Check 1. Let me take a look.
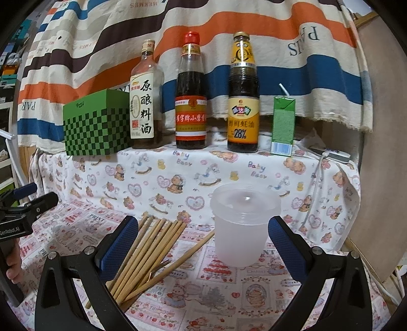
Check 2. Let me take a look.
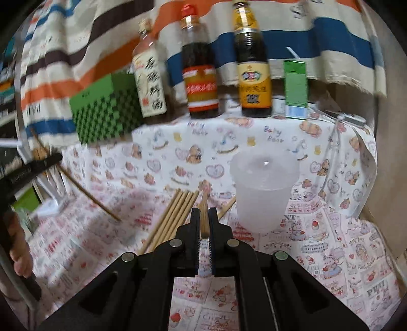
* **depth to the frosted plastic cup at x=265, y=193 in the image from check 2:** 16.9 centimeters.
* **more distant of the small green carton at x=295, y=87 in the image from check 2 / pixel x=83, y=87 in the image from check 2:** Pixel x=83, y=87 in the image from check 2.
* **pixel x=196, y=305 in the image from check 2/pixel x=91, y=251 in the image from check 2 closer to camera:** Pixel x=196, y=305 in the image from check 2.
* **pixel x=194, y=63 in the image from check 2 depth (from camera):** 23.4 centimeters.
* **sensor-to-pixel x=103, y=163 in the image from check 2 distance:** 35.4 centimeters.
